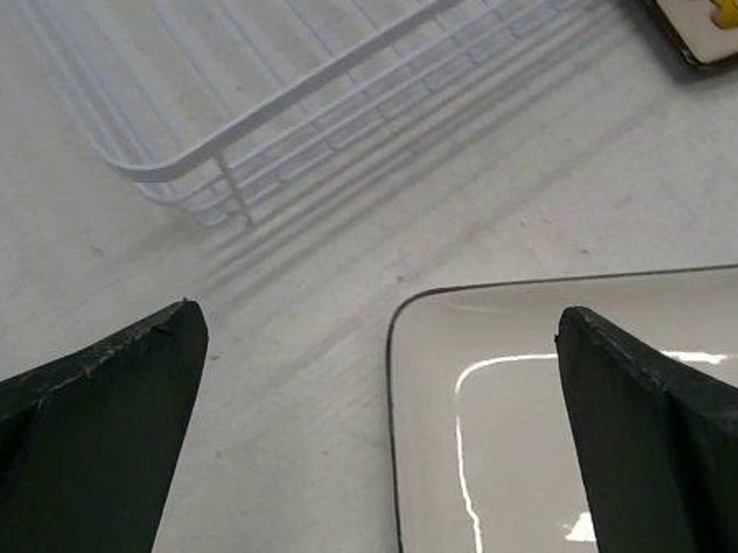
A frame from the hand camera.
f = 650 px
Could you estimate how far the spot at pixel column 275, row 33 is from the camera in inches? Digits only.
Answer: 14.2
What's the depth of the spot at pixel column 244, row 519 in this frame in inches? Digits only.
Answer: 11.2
the spot at pixel column 620, row 55 or the spot at pixel column 244, row 520 nearer to camera
Answer: spot at pixel column 244, row 520
Which one is less deep in the scene, the spot at pixel column 46, row 282 or the spot at pixel column 730, row 471?
Answer: spot at pixel column 730, row 471
Depth to the spot at pixel column 267, row 305, please. Use inches. Digits only.
Answer: 12.3
How far would I have to move to get from the spot at pixel column 46, row 282 to the spot at pixel column 275, row 33 in a straight line in inches? Digits only.
Answer: 7.0
The spot at pixel column 244, row 520 from the spot at pixel column 620, row 55, distance in inches? Digits only.
Answer: 12.3
